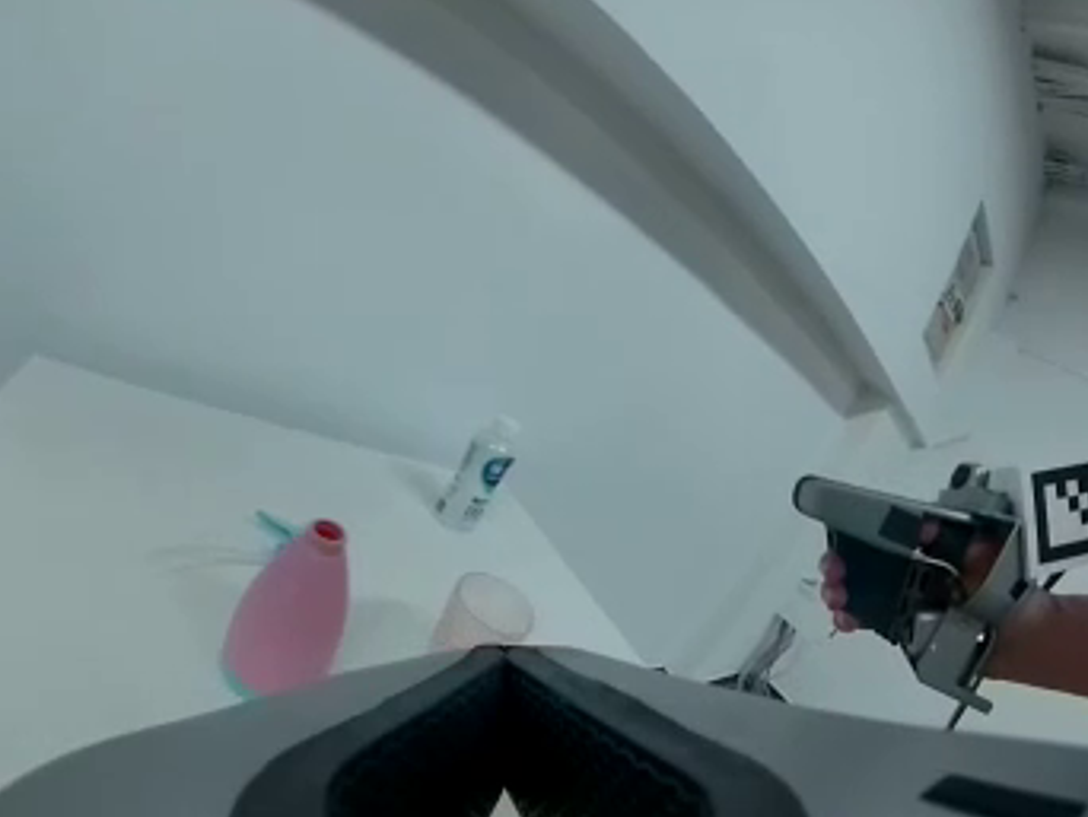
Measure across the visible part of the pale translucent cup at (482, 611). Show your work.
Physical span ≈ 7.9 cm
Opposite edges: (443, 611), (532, 611)
Apparent span = 532 - 443 = 89 px
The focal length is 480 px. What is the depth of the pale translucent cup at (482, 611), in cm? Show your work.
Distance = focal length · physical span / apparent span = 480 · 7.9 / 89 = 42.6 cm
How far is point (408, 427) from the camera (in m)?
0.83
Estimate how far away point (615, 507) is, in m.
1.16
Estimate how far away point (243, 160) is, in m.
0.55
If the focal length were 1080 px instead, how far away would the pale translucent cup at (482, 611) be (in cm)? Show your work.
Distance = focal length · physical span / apparent span = 1080 · 7.9 / 89 = 95.9 cm
